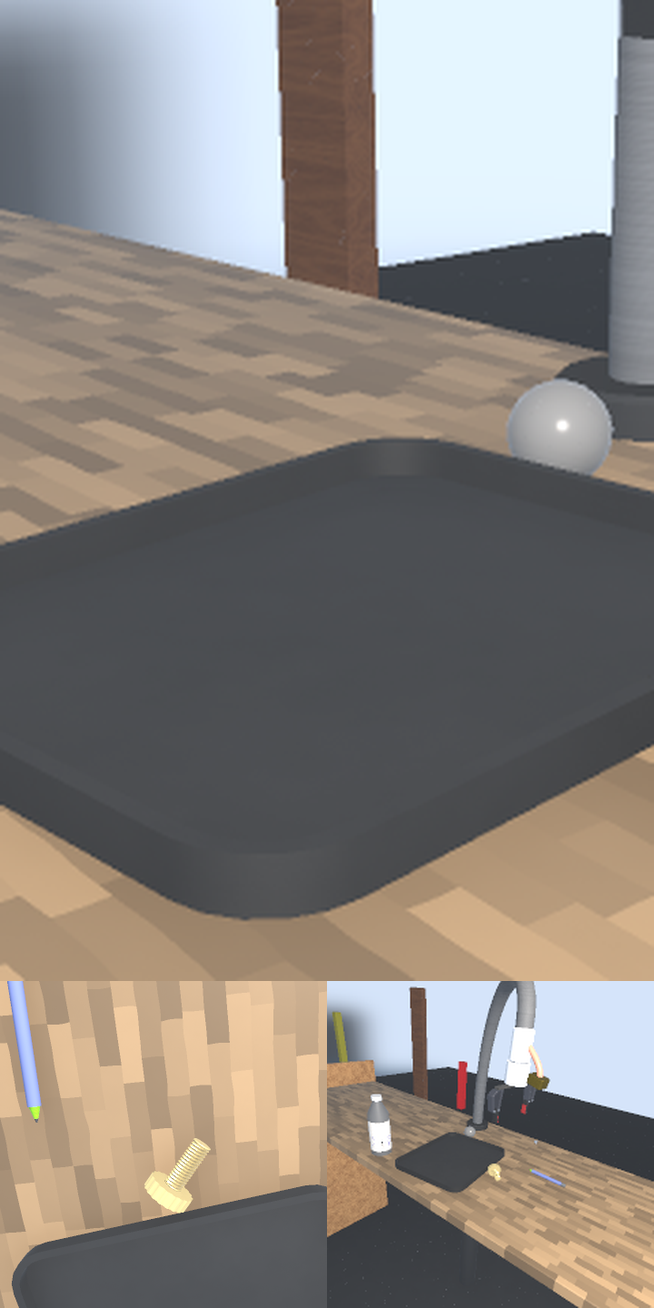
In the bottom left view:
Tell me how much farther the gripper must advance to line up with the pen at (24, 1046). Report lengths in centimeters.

18.6 centimeters along the approach axis.

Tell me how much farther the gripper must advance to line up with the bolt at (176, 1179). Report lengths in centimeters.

17.6 centimeters along the approach axis.

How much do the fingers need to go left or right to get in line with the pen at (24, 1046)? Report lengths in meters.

0.117 meters to the left, more or less.

